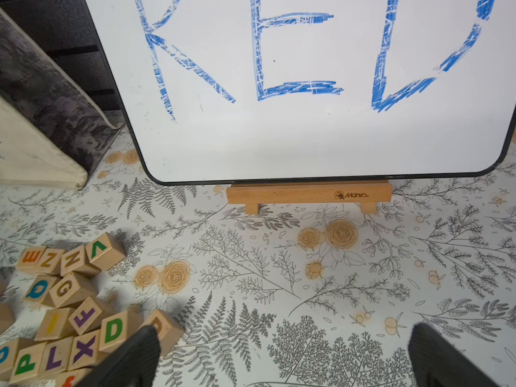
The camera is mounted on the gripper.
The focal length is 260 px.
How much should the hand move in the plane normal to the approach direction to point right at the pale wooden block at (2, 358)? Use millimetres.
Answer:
It's 293 millimetres left and 177 millimetres down.
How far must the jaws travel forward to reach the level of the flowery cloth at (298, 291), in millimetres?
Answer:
150 millimetres forward.
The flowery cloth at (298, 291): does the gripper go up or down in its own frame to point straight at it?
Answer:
Go down.
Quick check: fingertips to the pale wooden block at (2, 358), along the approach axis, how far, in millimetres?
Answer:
About 103 millimetres.
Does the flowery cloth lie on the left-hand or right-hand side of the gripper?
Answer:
The flowery cloth? right.
